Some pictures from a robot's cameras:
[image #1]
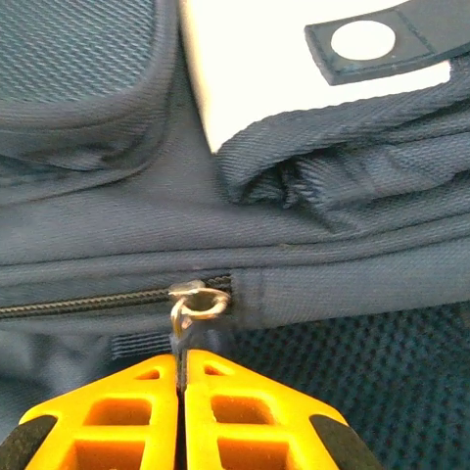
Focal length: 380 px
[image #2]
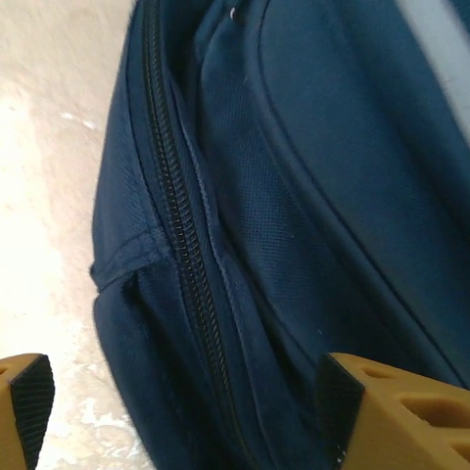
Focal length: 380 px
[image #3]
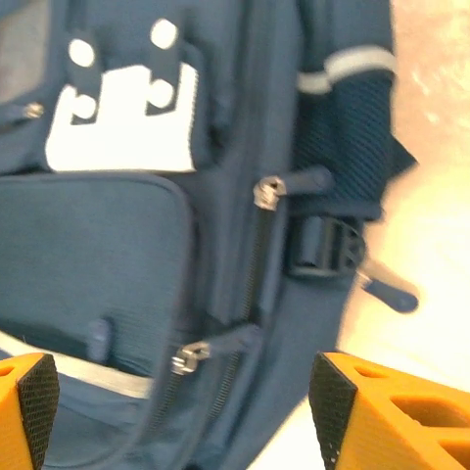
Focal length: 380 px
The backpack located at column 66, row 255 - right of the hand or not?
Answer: no
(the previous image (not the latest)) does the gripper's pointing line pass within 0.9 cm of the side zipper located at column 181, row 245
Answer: no
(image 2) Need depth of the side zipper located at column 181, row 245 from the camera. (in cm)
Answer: 11.3
